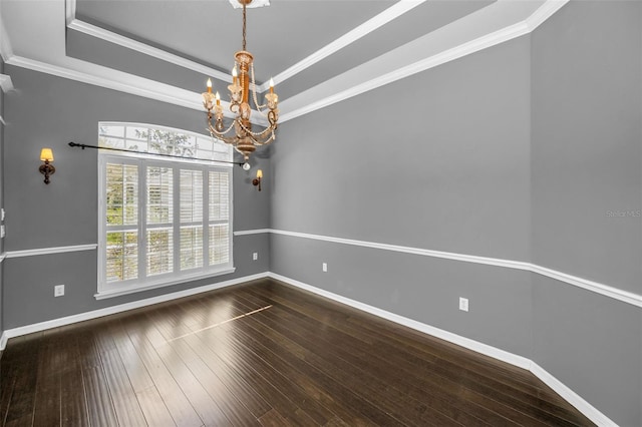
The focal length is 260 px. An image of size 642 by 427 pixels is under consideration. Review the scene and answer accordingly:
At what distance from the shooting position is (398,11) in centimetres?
244

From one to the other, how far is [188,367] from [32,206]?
8.41ft

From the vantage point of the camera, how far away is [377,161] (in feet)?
11.4

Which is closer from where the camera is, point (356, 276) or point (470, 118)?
point (470, 118)

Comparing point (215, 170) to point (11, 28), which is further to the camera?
point (215, 170)

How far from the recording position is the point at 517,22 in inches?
91.7

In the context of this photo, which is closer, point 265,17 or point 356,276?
point 265,17

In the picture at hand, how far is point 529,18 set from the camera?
2.26 meters

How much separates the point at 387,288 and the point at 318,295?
129 cm

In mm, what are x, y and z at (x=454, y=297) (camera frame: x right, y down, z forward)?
(1414, 885, 2783)

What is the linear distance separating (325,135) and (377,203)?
1.44m

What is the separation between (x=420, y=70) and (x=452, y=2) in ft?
2.76

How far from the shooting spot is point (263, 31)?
9.69ft

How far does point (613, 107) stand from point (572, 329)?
1.58 m

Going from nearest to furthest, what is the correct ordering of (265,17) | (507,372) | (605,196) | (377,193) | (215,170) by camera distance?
(605,196) < (507,372) < (265,17) < (377,193) < (215,170)

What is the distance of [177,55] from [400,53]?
2.86 m

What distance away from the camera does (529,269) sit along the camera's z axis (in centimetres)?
235

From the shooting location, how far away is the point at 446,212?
2.85 m

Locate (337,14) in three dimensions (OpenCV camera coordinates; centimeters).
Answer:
(17, -200, 265)

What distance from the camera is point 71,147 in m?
3.18

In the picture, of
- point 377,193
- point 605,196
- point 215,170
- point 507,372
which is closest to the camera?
point 605,196

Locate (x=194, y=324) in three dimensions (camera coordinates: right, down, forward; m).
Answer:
(-1.55, 1.35, 3.22)

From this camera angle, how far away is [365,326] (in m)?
3.18
